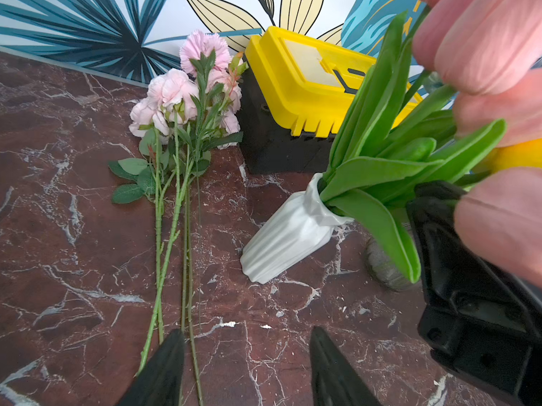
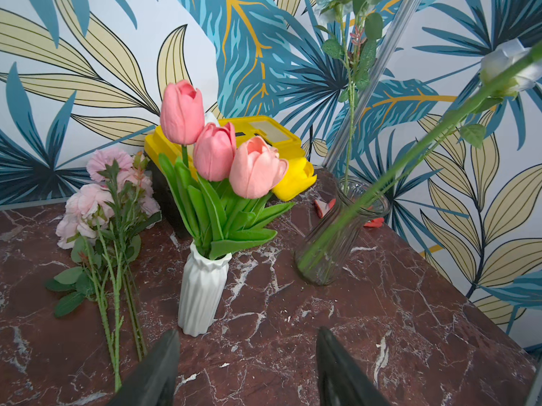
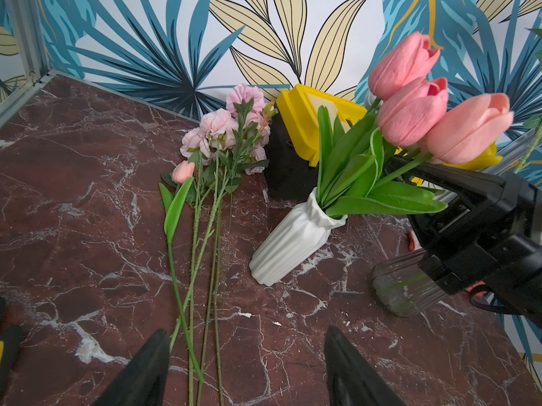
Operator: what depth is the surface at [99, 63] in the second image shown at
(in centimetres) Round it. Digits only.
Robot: 40
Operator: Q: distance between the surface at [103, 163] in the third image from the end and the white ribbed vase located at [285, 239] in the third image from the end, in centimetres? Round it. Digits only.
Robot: 29
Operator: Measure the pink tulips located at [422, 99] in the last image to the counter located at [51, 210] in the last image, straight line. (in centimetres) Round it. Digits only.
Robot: 44
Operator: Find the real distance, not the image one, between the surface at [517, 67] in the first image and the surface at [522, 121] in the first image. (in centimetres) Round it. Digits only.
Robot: 3
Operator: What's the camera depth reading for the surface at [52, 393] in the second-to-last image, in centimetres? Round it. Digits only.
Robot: 28
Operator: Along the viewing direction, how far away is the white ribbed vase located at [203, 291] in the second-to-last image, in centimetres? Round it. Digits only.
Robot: 30
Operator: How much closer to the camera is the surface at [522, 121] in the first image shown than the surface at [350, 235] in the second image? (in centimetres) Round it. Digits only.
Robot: 35
